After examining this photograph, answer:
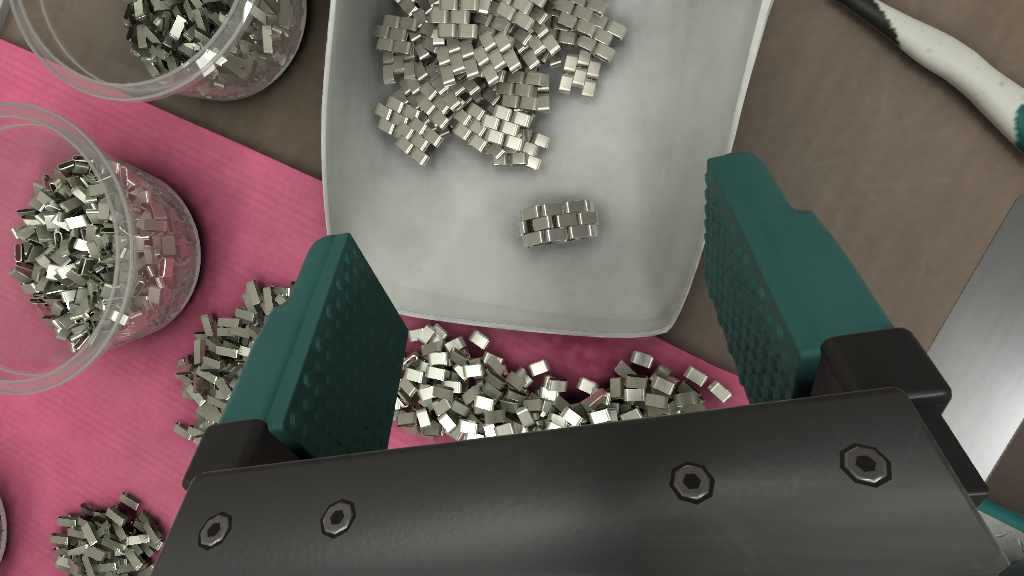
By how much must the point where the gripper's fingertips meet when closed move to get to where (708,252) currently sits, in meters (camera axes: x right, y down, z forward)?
(0.041, -0.001, -0.006)

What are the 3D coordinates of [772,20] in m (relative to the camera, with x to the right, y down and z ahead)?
(0.110, -0.112, 0.222)

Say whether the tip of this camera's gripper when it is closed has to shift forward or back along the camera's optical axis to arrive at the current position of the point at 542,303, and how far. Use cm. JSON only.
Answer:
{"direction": "forward", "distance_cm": 9.8}

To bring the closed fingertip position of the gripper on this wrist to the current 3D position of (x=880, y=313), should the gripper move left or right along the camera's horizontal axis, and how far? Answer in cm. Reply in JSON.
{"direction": "right", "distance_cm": 4.7}

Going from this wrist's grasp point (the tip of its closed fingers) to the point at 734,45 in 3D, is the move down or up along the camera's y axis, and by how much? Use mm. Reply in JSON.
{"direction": "up", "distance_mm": 81}

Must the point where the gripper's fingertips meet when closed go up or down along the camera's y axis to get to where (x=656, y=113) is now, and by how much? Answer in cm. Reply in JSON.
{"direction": "up", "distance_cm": 6.8}

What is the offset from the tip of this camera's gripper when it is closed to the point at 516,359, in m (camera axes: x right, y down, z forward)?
(-0.004, 0.040, 0.111)

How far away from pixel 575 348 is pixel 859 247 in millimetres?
125

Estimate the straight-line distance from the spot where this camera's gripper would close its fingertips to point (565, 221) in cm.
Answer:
9.0

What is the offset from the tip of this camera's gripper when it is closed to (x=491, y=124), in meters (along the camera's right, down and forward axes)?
(-0.015, -0.062, 0.095)

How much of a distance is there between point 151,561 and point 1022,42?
0.465 meters

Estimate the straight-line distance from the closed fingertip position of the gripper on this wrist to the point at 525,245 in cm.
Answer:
9.4

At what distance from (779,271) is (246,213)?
253mm

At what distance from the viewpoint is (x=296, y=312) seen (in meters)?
0.107

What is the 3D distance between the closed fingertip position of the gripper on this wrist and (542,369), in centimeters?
11.5

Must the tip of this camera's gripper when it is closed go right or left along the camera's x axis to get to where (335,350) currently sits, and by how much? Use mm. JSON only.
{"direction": "left", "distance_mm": 42}

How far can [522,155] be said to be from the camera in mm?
233

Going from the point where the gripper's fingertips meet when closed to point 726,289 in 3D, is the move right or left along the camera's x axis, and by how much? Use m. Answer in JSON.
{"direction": "right", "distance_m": 0.039}

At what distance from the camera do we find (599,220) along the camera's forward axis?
23.5 cm

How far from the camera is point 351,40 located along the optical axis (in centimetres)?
21.8
